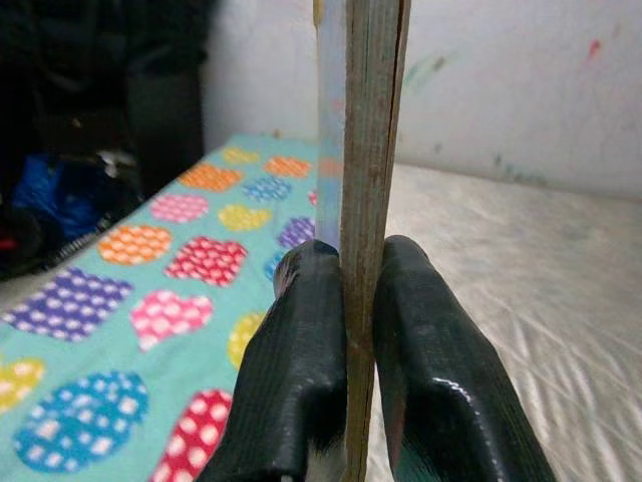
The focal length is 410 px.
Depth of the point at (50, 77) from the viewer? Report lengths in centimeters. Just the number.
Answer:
105.3
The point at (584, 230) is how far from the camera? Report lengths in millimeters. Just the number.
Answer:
1040
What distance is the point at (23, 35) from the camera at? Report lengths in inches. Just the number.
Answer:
39.8
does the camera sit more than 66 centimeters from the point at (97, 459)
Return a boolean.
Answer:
False
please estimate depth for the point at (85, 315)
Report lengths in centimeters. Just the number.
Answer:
63.4
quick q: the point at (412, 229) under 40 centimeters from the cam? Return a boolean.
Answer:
False
